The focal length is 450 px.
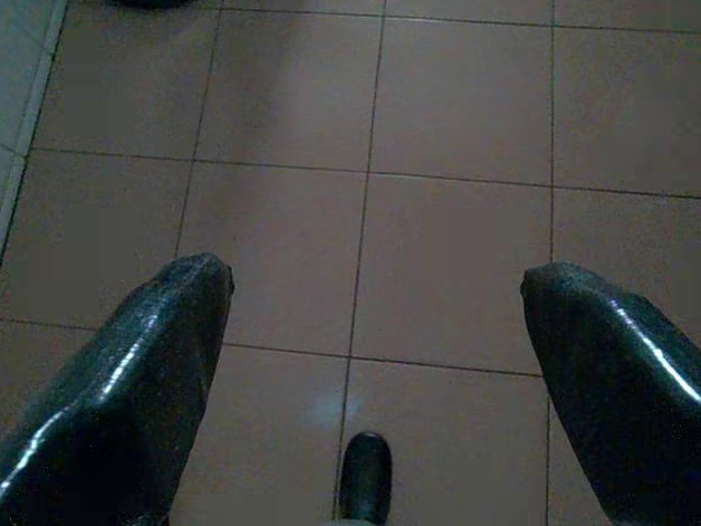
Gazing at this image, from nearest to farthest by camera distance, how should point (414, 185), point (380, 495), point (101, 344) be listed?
1. point (101, 344)
2. point (380, 495)
3. point (414, 185)

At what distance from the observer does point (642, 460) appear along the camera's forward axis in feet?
0.215

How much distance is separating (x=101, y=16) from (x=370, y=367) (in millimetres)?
848

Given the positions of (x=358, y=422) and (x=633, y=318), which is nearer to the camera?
(x=633, y=318)

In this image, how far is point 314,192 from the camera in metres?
0.785

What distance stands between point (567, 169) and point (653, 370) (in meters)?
0.768

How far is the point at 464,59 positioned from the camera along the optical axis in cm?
81.1

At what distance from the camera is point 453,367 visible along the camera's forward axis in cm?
68.2

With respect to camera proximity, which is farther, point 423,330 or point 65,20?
point 65,20

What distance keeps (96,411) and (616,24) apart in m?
1.019

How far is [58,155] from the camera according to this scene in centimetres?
82.6

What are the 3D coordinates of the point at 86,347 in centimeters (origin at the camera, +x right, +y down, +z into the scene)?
(-3.8, 1.2, 6.5)

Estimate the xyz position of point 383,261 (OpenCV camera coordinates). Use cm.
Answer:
(5.3, -0.2, 73.4)

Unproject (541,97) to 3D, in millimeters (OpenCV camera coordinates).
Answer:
(337, -291, 797)

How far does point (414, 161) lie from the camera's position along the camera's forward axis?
772mm

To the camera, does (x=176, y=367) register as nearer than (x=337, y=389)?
Yes

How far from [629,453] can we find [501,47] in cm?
88.9

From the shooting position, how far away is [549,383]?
0.295ft

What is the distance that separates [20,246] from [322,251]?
0.528 metres

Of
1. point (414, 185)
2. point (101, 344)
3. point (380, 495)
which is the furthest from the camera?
point (414, 185)

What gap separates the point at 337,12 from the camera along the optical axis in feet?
2.809

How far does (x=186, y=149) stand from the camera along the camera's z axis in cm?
82.2

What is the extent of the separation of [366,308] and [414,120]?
0.340 m
